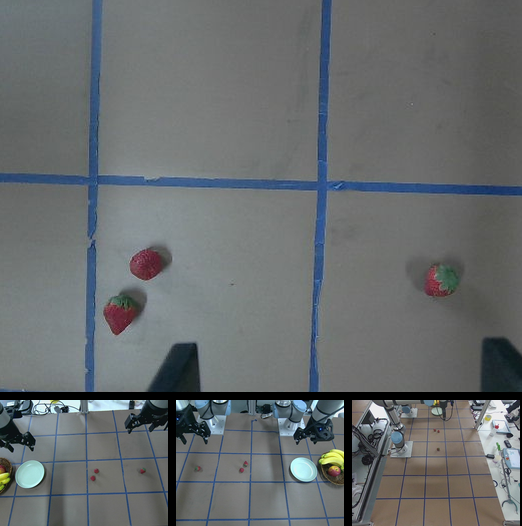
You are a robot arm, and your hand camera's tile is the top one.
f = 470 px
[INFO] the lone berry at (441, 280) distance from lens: 47.6cm.
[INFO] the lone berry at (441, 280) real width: 3.5cm.
